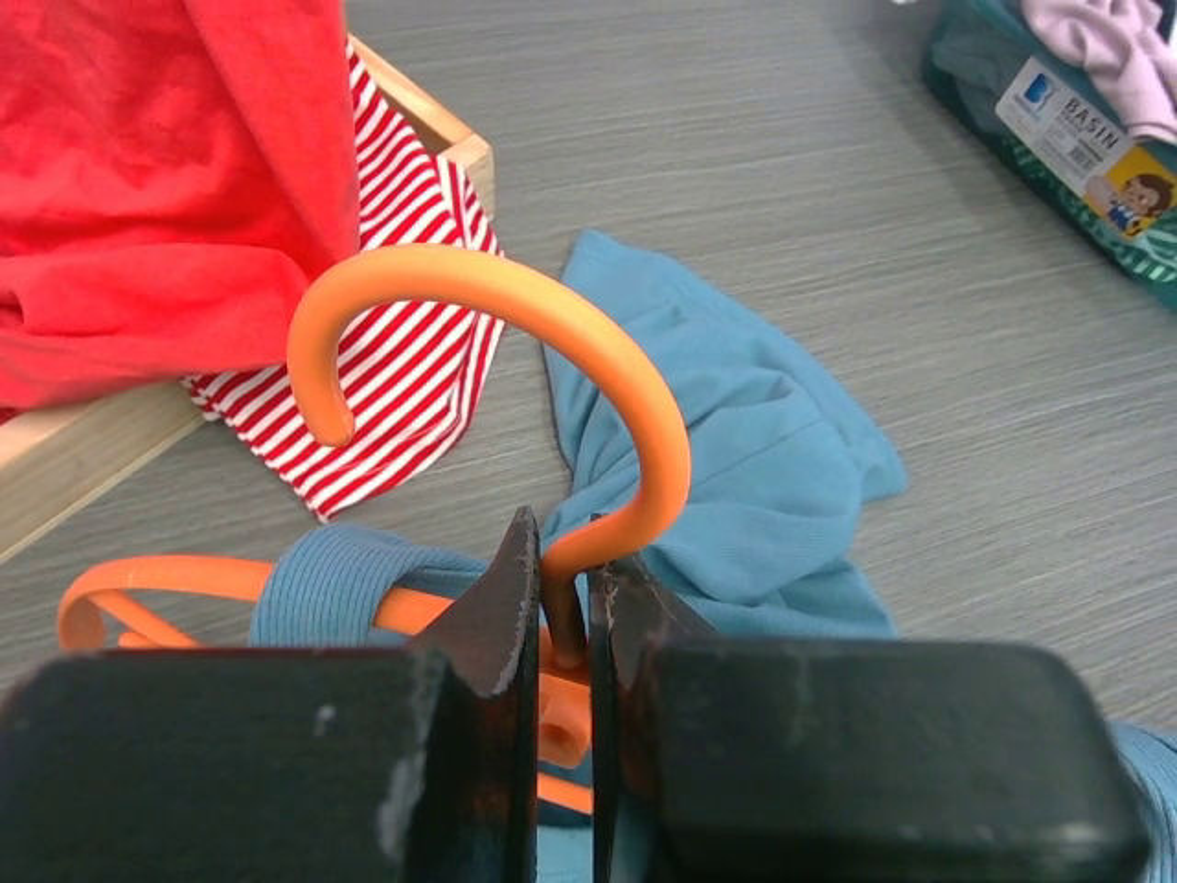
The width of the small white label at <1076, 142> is 4.3 cm.
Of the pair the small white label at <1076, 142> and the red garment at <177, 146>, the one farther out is the small white label.
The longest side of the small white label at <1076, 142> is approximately 8.2 cm.
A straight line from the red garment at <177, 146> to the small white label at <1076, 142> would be 49.3 cm long.
